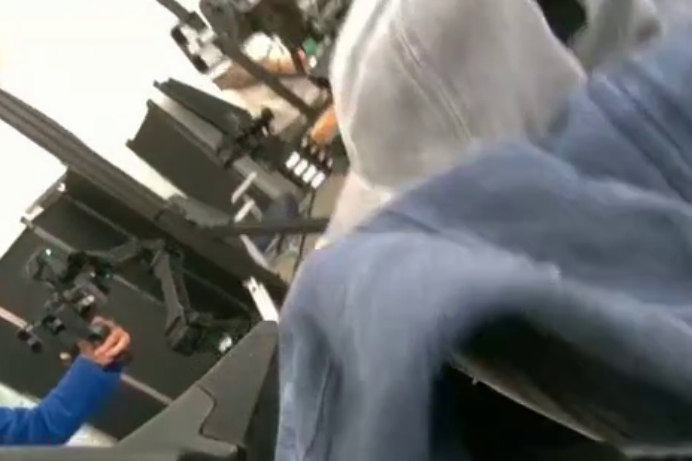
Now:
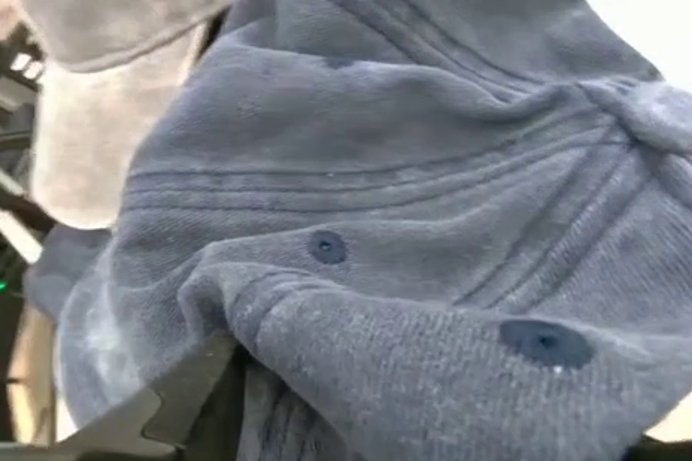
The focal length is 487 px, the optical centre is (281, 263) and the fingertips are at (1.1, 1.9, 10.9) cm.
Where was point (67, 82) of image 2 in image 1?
[364, 190]
